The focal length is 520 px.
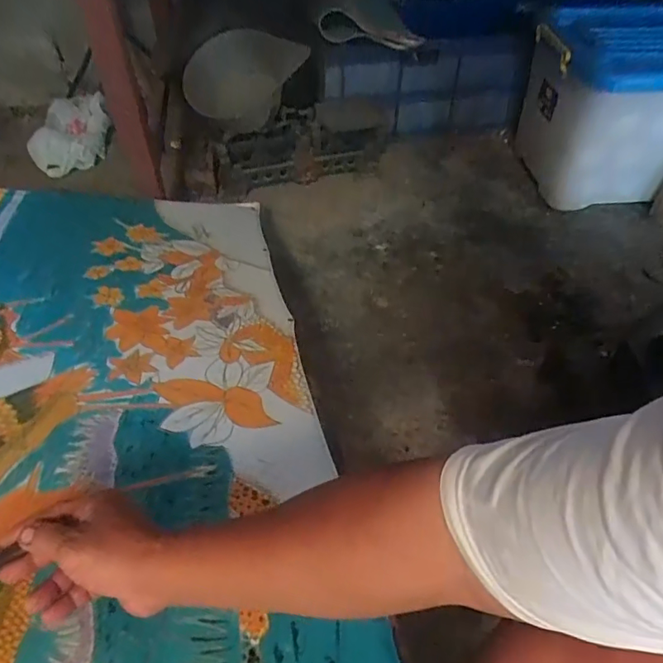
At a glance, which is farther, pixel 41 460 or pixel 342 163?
pixel 342 163

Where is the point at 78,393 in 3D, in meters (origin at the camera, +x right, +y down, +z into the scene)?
(-0.317, 0.078, 0.656)

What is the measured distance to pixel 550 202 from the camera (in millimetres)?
1294

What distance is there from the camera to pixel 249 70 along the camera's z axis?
1229 millimetres

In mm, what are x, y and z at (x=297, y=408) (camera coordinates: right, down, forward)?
(-44, 99, 670)

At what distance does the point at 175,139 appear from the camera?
1.491 m

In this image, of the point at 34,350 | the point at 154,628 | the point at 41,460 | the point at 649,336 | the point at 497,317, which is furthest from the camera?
the point at 497,317

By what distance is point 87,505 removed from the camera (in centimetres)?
44.7

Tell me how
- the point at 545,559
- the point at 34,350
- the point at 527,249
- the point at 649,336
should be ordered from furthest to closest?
the point at 527,249, the point at 649,336, the point at 34,350, the point at 545,559

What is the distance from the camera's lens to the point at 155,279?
2.859 feet

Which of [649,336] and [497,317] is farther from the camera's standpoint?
[497,317]

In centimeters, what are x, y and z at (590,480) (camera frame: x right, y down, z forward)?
(12.2, 7.0, 24.6)

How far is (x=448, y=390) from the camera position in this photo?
98.7 cm

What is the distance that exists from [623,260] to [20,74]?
190.8cm

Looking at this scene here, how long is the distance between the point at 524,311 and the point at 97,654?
3.058 feet

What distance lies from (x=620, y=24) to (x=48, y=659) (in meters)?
1.506

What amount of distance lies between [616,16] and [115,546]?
1435mm

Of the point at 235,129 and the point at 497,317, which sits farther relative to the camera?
the point at 235,129

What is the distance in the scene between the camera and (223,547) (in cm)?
37.6

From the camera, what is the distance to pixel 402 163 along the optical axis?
1.400 m

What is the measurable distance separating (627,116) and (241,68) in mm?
858

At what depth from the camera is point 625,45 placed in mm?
1159

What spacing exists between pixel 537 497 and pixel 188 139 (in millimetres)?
1445
